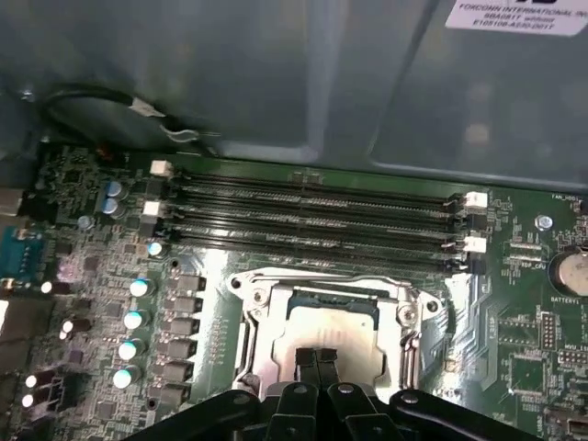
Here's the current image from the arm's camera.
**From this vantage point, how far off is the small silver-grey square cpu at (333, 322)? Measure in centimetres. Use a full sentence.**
In camera coordinates, the small silver-grey square cpu at (333, 322) has a depth of 16.6 cm.

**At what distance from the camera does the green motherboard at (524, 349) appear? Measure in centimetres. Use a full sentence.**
The distance between the lens and the green motherboard at (524, 349) is 16.8 cm.

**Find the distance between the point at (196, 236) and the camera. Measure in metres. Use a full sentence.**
Along the camera's viewing axis, the point at (196, 236) is 0.181 m out.

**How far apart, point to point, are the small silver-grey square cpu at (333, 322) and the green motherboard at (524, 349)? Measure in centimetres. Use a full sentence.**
From the small silver-grey square cpu at (333, 322) to the green motherboard at (524, 349) it is 9.1 cm.

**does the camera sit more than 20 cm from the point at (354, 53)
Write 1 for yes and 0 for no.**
0

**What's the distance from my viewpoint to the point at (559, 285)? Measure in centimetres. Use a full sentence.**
From where the picture was taken, the point at (559, 285) is about 16.9 cm away.

